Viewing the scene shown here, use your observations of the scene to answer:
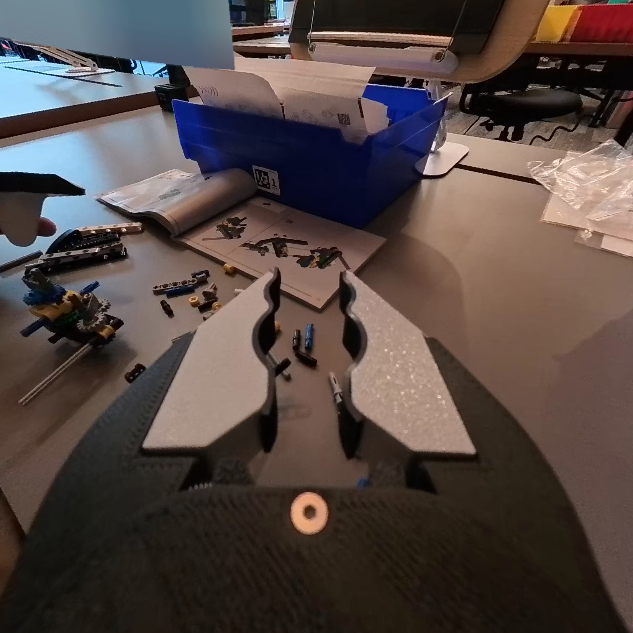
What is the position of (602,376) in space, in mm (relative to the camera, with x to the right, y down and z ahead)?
(188, 39, 209)

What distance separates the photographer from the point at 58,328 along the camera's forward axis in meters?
0.216

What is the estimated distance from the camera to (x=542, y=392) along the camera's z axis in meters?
0.201

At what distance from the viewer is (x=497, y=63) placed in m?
0.315

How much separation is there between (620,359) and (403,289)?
0.152 meters

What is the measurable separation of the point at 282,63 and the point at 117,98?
70.7 cm

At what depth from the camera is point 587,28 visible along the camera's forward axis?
1121 millimetres

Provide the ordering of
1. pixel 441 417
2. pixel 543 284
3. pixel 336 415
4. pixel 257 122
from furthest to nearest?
pixel 257 122
pixel 543 284
pixel 336 415
pixel 441 417

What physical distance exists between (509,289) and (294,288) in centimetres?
18.7

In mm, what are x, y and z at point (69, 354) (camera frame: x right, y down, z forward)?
(-180, 27, 223)

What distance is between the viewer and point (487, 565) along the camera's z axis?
0.154ft

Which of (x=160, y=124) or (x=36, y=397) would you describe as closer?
(x=36, y=397)

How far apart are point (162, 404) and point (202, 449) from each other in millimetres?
17

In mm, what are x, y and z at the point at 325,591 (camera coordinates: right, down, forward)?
(1, 37, 44)

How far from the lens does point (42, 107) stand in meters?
0.657

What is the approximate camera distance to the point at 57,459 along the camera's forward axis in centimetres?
17.4

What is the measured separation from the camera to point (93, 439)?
65 mm

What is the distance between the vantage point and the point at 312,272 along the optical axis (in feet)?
0.930

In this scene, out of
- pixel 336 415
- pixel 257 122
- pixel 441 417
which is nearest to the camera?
pixel 441 417

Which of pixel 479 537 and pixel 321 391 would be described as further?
pixel 321 391

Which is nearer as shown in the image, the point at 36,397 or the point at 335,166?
the point at 36,397

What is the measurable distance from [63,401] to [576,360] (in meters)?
0.343
